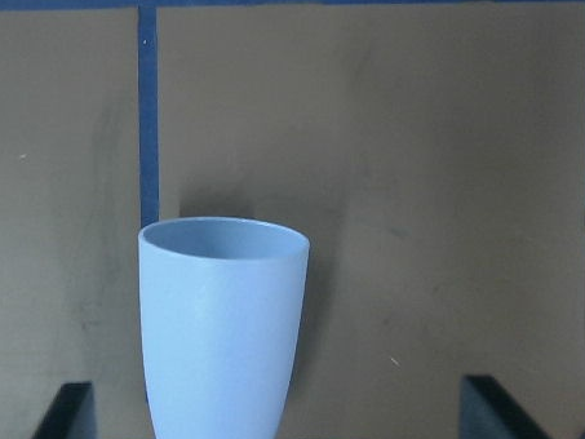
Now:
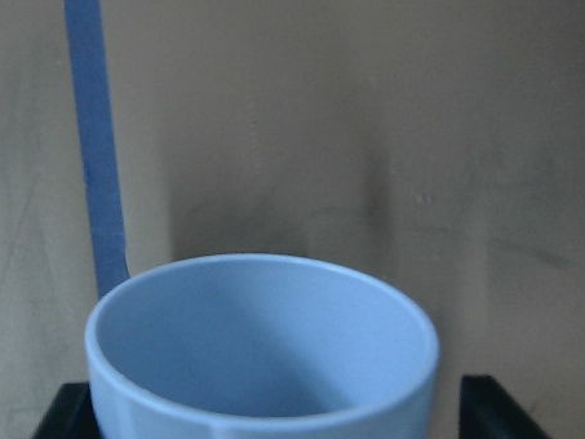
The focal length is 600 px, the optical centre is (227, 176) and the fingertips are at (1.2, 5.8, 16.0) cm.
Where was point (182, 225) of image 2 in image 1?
[190, 201]
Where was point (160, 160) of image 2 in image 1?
[182, 162]
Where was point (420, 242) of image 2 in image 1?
[321, 216]
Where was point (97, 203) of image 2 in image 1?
[145, 183]
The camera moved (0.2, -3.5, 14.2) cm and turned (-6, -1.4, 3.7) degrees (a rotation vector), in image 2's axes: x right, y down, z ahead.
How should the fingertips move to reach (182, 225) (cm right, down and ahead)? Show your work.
Same point in image 1: (190, 201)
Lens distortion: small
Without the rotation = (190, 201) rotated by (6, 1.4, -3.7) degrees = (204, 140)
Shift in y = 140 − 225 = -85 px
Pixels from centre = 140 − 176 = -36 px
Depth = (focal length × move down − pixels from centre × move ahead) / shift = (600 × (-3.5) − (-36) × 14.2) / (-85) = (-2100 − (-511.2)) / (-85) = -1588.8 / (-85) = 18.7 cm
Right of the camera = (x − centre x) × depth / focal length = (182 − 227) × 18.7 / 600 = -1.4 cm
Down from the camera = (y − centre y) × depth / focal length = (225 − 176) × 18.7 / 600 = 1.5 cm
Offset = (right, down, depth) − fingertips = (-1.4, 1.5, 18.7) − (1.2, 5.8, 16.0) = (-2.6, -4.3, 2.7) cm
Is that point where the fingertips would close? no
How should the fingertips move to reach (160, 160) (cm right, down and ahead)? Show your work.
Same point in image 1: (182, 162)
Lens distortion: small
Without the rotation = (182, 162) rotated by (6, 1.4, -3.7) degrees = (194, 101)
Shift in y = 101 − 160 = -59 px
Pixels from centre = 101 − 176 = -75 px
Depth = (focal length × move down − pixels from centre × move ahead) / shift = (600 × (-3.5) − (-75) × 14.2) / (-59) = (-2100 − (-1065)) / (-59) = -1035 / (-59) = 17.5 cm
Right of the camera = (x − centre x) × depth / focal length = (160 − 227) × 17.5 / 600 = -2.0 cm
Down from the camera = (y − centre y) × depth / focal length = (160 − 176) × 17.5 / 600 = -0.5 cm
Offset = (right, down, depth) − fingertips = (-2.0, -0.5, 17.5) − (1.2, 5.8, 16.0) = (-3.2, -6.3, 1.5) cm
Is that point where the fingertips would close? no
